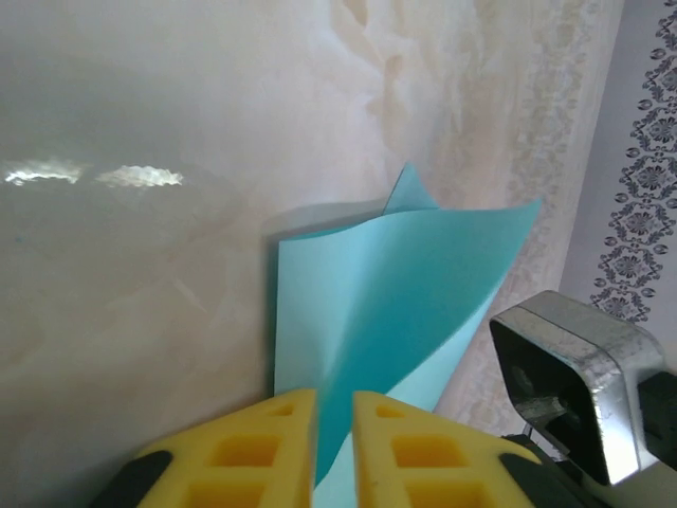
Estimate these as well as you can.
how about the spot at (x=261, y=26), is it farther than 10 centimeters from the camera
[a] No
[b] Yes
a
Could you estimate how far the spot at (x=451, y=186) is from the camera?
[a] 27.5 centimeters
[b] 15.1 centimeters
b
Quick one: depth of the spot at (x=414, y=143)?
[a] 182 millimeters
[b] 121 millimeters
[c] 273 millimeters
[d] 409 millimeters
b
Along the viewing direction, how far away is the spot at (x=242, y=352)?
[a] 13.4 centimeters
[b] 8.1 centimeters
b
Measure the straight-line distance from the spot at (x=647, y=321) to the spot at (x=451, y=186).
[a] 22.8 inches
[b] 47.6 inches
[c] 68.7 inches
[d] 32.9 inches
a
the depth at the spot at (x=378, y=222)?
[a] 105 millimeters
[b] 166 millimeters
a
